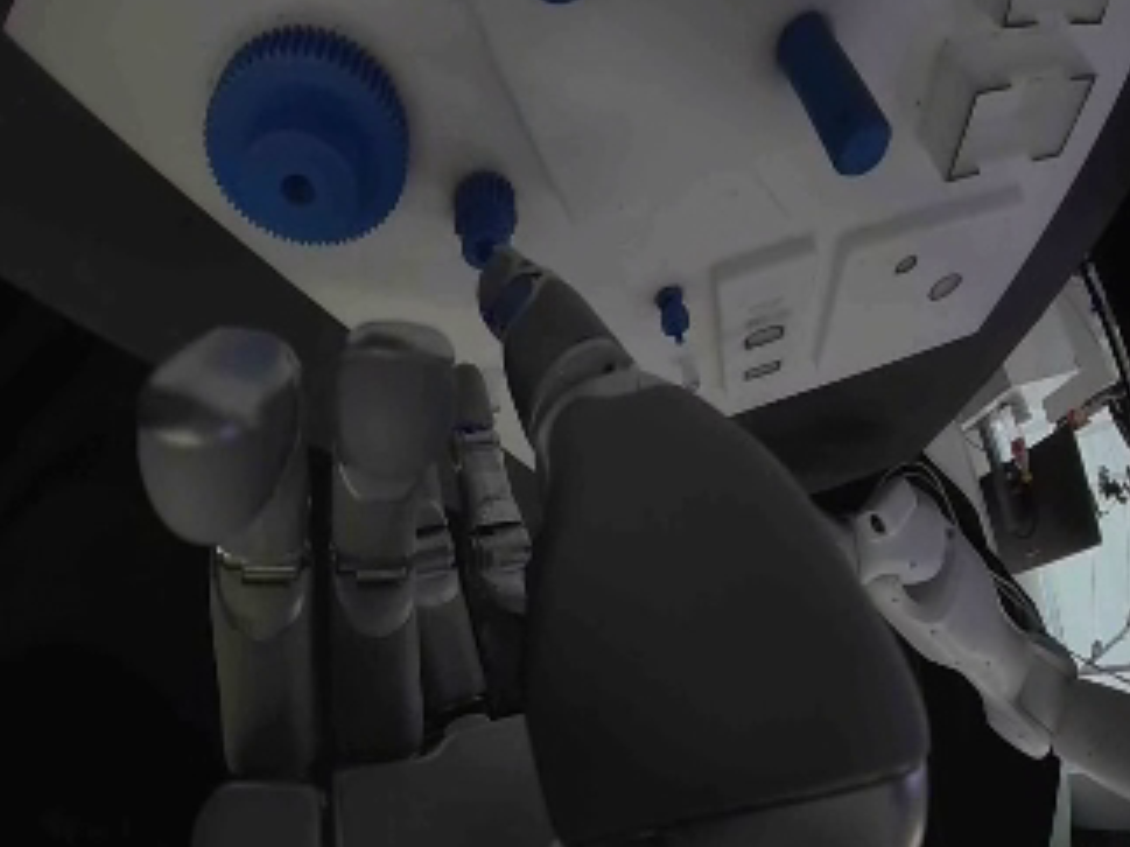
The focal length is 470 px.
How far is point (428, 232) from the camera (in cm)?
16.1
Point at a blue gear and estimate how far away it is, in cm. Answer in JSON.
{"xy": [306, 134], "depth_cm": 9.9}
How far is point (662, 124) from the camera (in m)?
0.124
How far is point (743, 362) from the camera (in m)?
0.266
